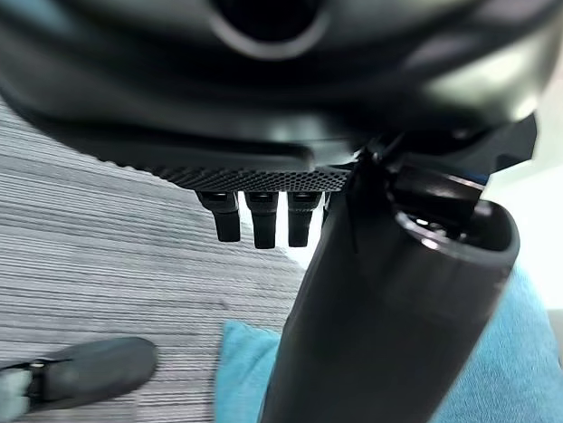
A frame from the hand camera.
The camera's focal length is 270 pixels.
### How far does the point at [239, 142] lie from the point of view of this shot? Reply in plain English.
6.2 cm, roughly.

### How far does the camera sit from the point at [411, 164]? Reply in plain English.
The depth is 6.2 cm.

### What's the camera depth reading for the point at [421, 384]? Reply in plain English.
The point at [421, 384] sits about 7.1 cm away.

### distance camera the point at [206, 9]
Reply in plain English.
Roughly 4.3 cm from the viewpoint.

### Please tell me the depth of the point at [299, 223] as seen from the camera. Reply in plain English.
Around 14.8 cm.

### How far is the point at [453, 68] from where the picture was taken? Reply in plain English.
Approximately 4.8 cm.

### Estimate the true distance between the point at [453, 68] and the point at [299, 223]. Reply in plain English.
About 10.7 cm.

### depth of the point at [326, 191]
Reply in plain English.
Close to 10.3 cm.

